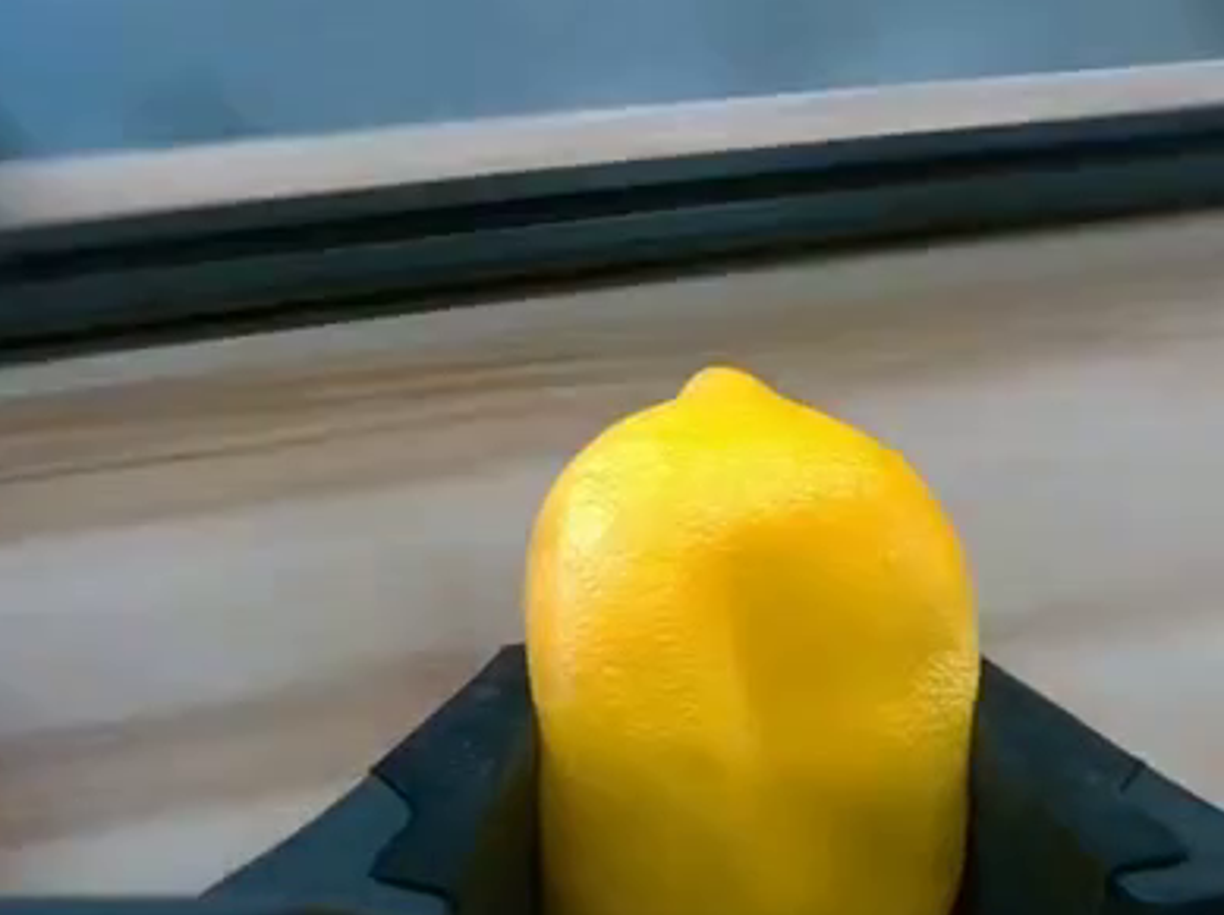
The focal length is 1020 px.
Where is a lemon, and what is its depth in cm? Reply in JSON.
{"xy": [756, 731], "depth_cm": 8.2}
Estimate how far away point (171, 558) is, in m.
0.20
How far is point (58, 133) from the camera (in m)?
0.22
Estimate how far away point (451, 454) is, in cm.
21.2
